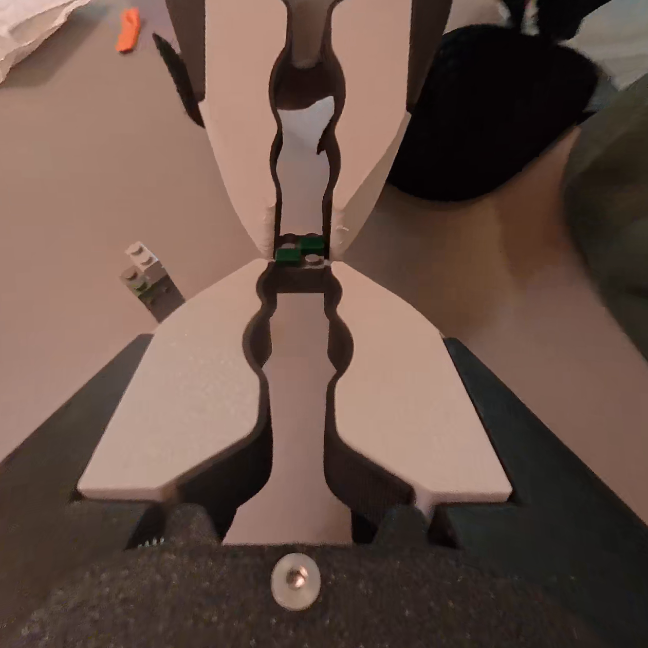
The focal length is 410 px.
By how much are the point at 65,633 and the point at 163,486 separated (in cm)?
2.0

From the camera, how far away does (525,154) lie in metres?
0.26

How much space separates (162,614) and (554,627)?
4.3 centimetres

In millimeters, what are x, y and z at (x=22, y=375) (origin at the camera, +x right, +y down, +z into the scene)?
(-165, 26, 218)

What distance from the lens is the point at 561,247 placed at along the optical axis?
9.29 inches

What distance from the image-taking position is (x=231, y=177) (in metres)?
0.13

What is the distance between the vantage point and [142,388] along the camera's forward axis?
7.9 cm

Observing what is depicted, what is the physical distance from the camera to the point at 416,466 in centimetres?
6.9

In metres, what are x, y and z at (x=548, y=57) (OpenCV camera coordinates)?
(0.158, -0.191, 0.290)

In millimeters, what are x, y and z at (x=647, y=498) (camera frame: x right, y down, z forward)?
(126, 67, 175)

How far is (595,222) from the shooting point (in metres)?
0.21

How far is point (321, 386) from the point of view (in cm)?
20.6

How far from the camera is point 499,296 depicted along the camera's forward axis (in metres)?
0.22

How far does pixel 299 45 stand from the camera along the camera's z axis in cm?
15.8
